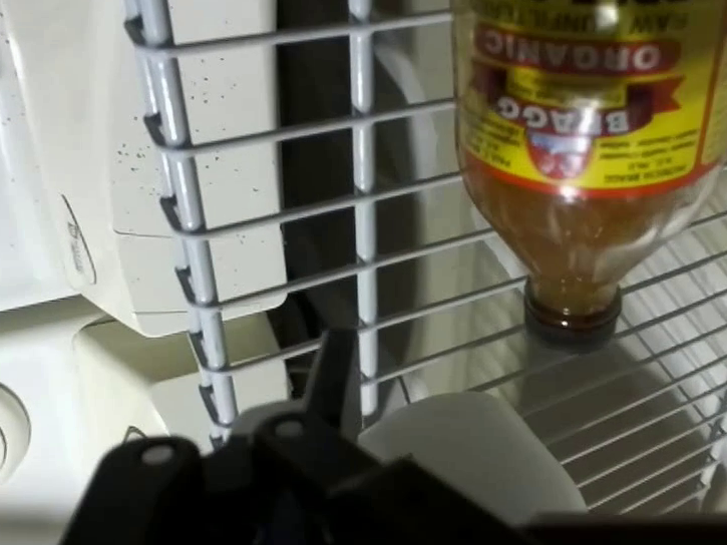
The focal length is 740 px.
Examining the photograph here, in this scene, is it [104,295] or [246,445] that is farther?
[104,295]

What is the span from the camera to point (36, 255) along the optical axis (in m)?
0.517

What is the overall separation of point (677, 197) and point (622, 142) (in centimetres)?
2.4

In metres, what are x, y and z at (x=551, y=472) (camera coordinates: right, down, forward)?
(0.067, 0.072, 0.260)

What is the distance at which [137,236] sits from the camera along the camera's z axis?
0.463 meters

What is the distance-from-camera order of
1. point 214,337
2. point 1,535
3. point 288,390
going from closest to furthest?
point 214,337, point 288,390, point 1,535

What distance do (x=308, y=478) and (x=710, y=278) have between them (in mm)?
396

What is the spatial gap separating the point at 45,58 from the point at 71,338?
0.224 metres

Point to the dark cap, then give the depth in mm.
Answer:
[572, 324], 214 mm

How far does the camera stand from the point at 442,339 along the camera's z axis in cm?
86.5

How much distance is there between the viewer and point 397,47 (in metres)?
0.748

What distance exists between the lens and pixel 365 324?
24.8 cm

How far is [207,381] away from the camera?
24.8 cm

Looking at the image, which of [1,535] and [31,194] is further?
[1,535]

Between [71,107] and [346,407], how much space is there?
0.352m

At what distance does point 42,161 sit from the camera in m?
0.474

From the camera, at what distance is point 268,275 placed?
51.3cm

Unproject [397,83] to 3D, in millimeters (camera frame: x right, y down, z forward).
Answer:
(37, -200, 774)
